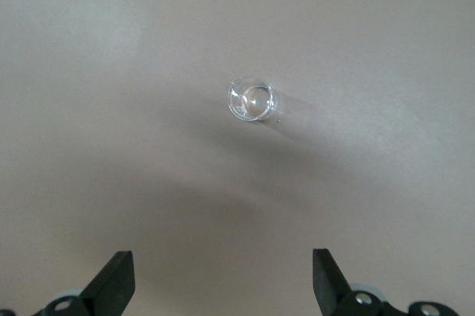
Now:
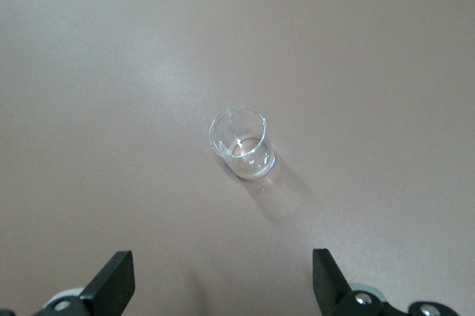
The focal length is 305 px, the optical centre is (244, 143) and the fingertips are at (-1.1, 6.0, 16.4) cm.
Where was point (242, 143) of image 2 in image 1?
[246, 95]
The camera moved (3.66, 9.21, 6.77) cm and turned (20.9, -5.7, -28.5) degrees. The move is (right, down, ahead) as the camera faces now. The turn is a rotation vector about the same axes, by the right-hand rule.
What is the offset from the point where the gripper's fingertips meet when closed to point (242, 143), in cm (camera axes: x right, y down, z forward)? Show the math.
Same point in image 1: (246, 95)
Lens distortion: small
Corrected for the turn = (246, 95) rotated by (-20.9, 5.7, 28.5) degrees = (271, 218)
Shift in y = 218 − 143 = 75 px
Pixels from centre = 218 − 143 = 75 px
Depth = (focal length × move down − pixels from centre × move ahead) ÷ shift = (305 × 9.21 − 75 × 6.77) ÷ 75 = (2809.05 − 507.75) ÷ 75 = 2301.3 ÷ 75 = 30.7 cm
Right of the camera = (x − centre x) × depth ÷ focal length = (242 − 244) × 30.7 ÷ 305 = -0.2 cm
Down from the camera = (y − centre y) × depth ÷ focal length = (143 − 143) × 30.7 ÷ 305 = 0.0 cm
Offset = (right, down, depth) − fingertips = (-0.2, 0.0, 30.7) − (-1.1, 6.0, 16.4) = (0.9, -6.0, 14.3) cm
Between the fingers? no
